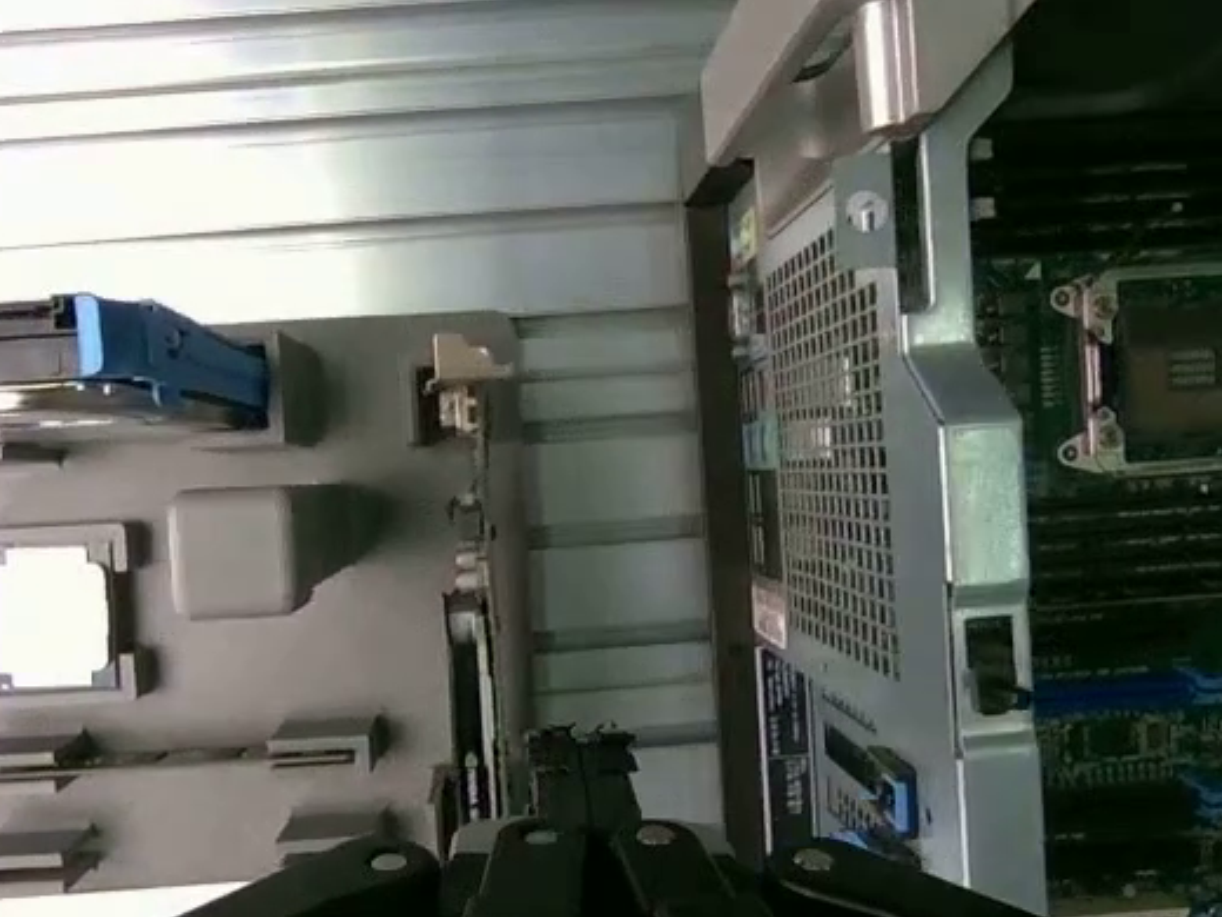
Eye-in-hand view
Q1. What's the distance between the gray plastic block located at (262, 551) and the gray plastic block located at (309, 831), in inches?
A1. 6.7

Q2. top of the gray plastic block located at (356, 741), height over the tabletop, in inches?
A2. 1.3

